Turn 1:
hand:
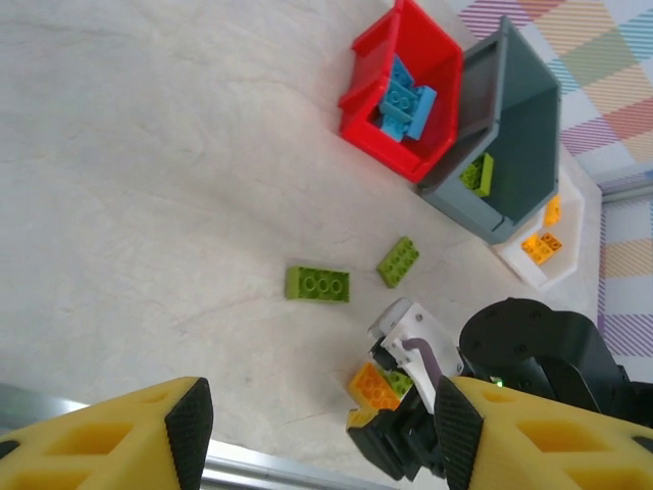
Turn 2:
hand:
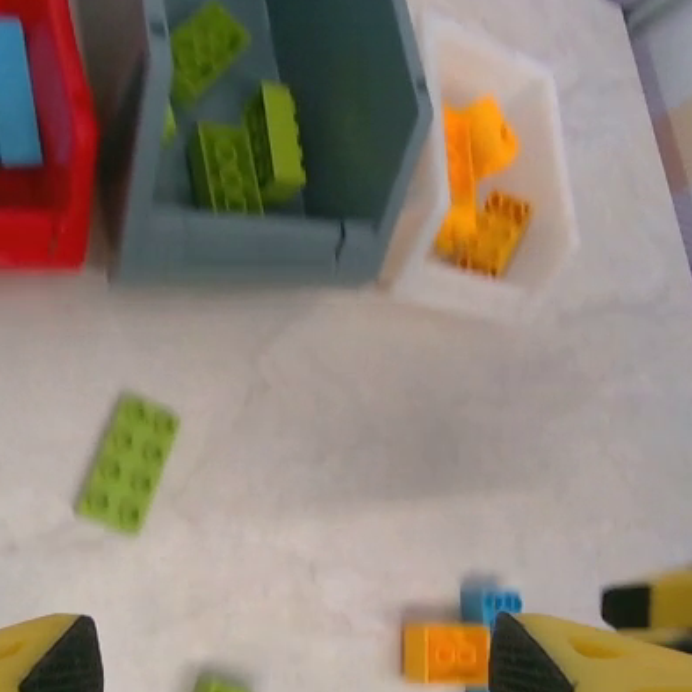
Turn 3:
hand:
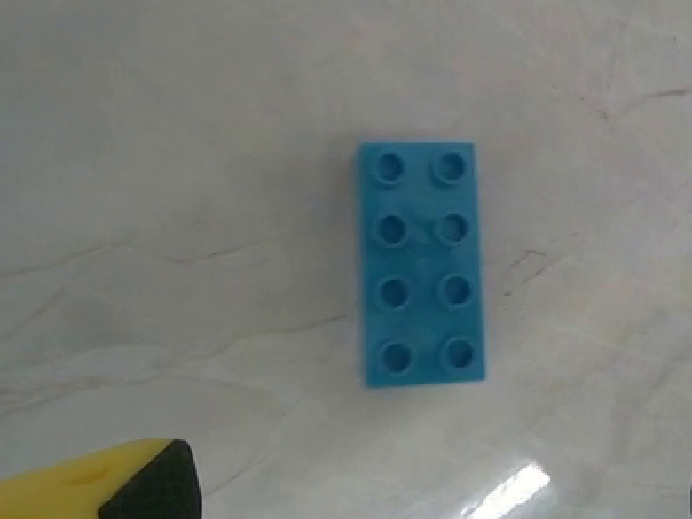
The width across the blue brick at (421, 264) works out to 3.2 centimeters.
